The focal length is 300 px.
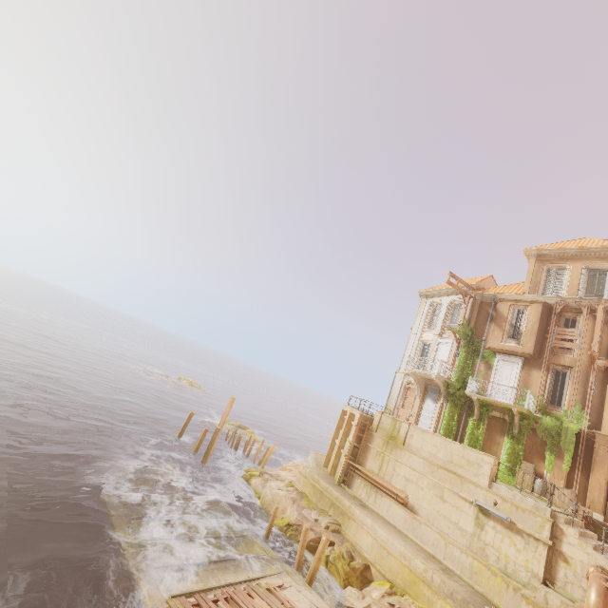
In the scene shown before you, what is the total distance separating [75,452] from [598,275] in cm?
3667

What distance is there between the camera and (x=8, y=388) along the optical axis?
25.1 m

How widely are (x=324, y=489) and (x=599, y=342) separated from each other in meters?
19.4

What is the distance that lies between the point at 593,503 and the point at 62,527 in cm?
2596

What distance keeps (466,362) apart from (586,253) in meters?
11.1

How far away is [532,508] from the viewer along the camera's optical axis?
13.6 meters

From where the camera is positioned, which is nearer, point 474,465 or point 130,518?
point 130,518

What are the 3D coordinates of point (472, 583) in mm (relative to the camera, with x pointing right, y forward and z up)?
(7601, 13703, -12611)

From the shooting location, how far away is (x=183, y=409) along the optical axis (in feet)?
136

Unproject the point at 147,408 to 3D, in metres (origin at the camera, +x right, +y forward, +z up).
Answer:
(-18.30, 35.59, -12.18)

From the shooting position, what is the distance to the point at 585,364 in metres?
19.1

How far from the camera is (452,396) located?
2270 centimetres

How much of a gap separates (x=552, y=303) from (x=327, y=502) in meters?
20.6

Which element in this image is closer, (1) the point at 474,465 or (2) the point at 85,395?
(1) the point at 474,465

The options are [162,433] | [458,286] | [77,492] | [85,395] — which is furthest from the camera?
[85,395]

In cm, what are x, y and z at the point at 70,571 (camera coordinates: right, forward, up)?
(-843, 1099, -967)

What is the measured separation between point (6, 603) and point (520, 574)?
1870 centimetres

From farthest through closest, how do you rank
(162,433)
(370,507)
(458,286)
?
(162,433) → (458,286) → (370,507)

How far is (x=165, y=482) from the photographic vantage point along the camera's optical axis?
19.1 metres

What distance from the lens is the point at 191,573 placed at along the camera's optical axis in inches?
470

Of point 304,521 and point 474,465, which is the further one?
point 304,521

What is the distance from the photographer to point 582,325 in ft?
65.7

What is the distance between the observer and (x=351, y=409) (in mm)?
26203
